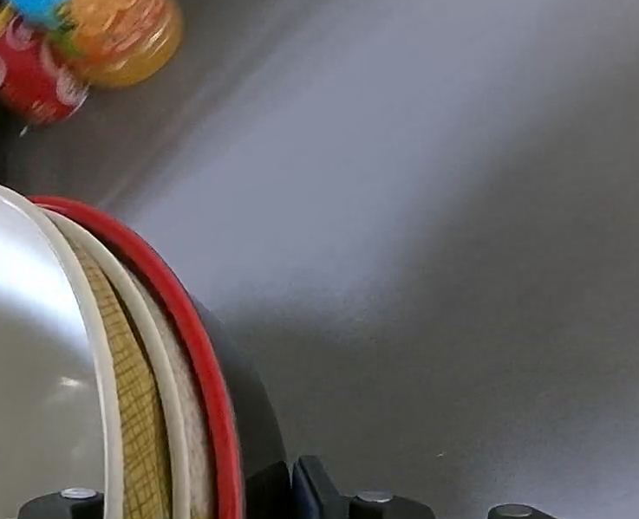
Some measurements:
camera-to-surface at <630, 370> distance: 23.5 cm.
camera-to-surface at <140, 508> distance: 8.6 cm.
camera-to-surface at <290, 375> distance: 28.7 cm.
